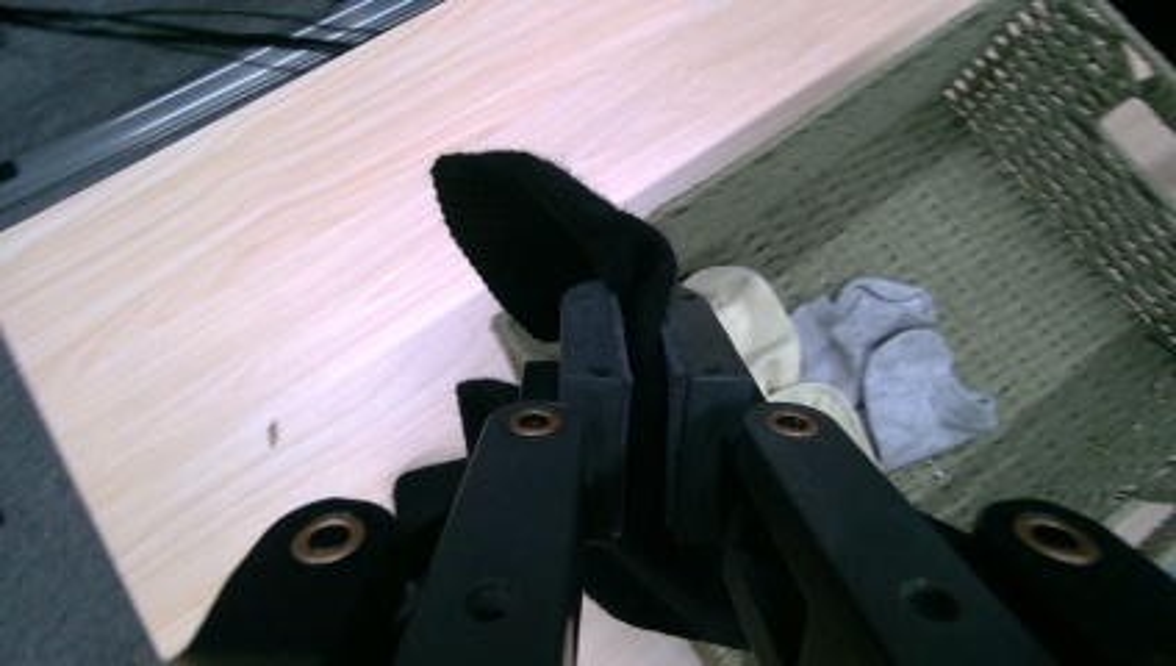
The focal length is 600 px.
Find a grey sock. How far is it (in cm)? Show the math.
Pixel: (927, 414)
Opposite edges: (899, 334), (943, 448)
Size in the image = √((943 − 899)² + (448 − 334)²) = 122 px
Actual size ≈ 7.8 cm
Depth = focal length × actual size / size in the image = 600 × 7.8 / 122 = 38.4 cm
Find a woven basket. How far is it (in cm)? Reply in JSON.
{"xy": [949, 187], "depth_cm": 43.0}
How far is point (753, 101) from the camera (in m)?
0.452
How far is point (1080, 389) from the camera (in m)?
0.394
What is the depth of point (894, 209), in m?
0.424
